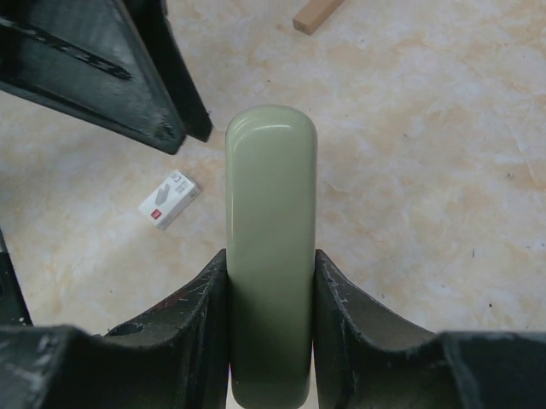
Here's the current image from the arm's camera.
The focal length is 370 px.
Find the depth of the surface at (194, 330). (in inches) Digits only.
3.0
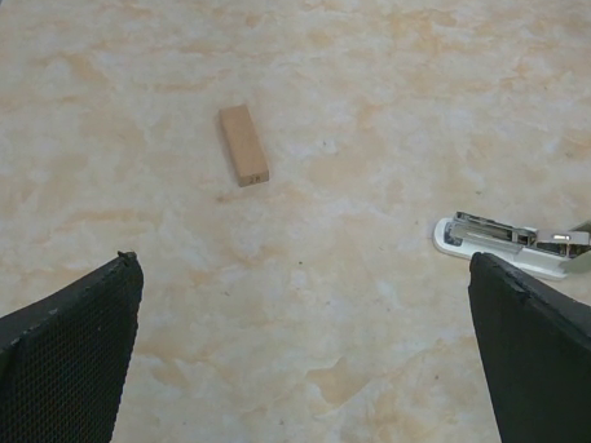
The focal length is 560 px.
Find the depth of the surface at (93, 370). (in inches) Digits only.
4.5
